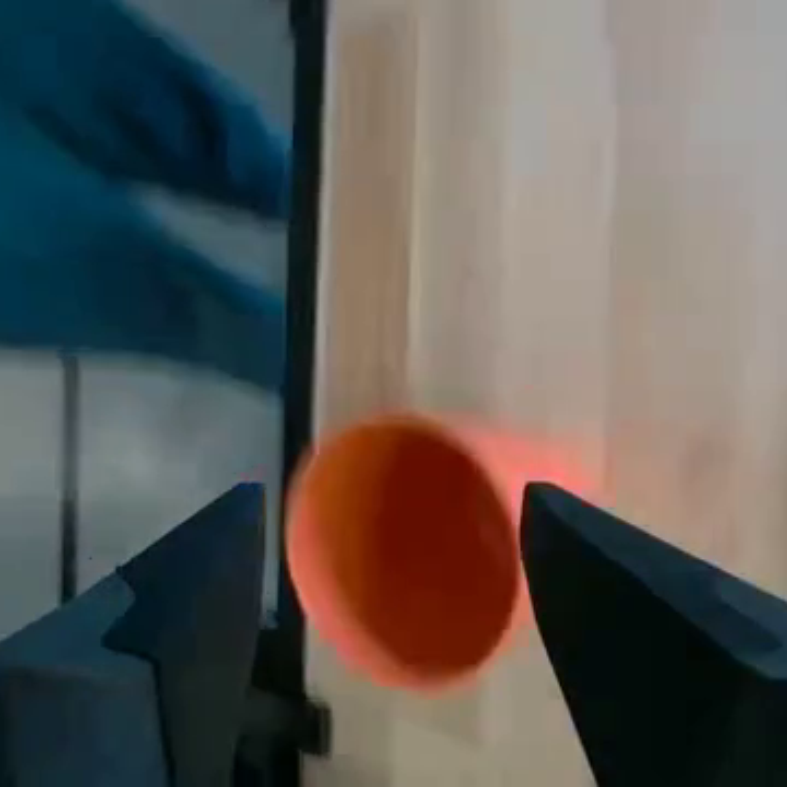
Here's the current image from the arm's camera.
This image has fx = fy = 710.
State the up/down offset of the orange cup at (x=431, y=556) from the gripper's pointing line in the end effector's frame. 10.2cm down
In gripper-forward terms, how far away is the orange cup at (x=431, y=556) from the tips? 14.6cm
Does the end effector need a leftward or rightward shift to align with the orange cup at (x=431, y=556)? Right
